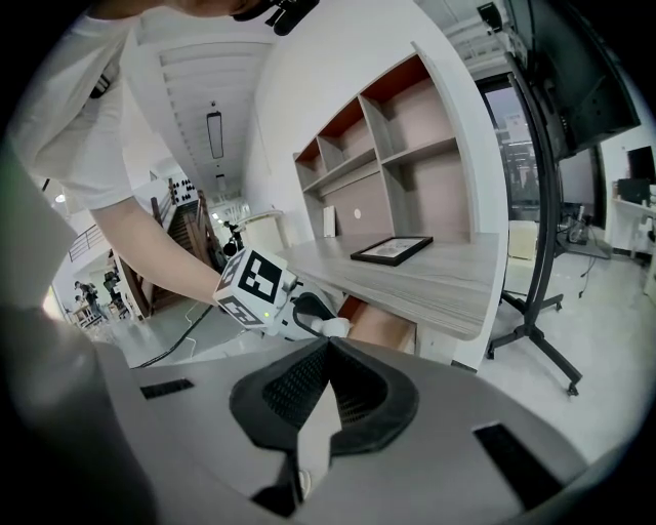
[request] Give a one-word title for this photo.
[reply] Workspace
[request] Check: the drawer located at x=381, y=326 nearer than 0.14m to camera?
[reply] No.
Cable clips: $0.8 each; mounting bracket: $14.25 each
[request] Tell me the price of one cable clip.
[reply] One cable clip costs $0.8.
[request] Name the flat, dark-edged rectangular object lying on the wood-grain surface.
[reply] A picture frame
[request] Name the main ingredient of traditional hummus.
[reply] Chickpeas
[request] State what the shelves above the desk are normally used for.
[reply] They are normally used for storing or displaying things such as books and ornaments.
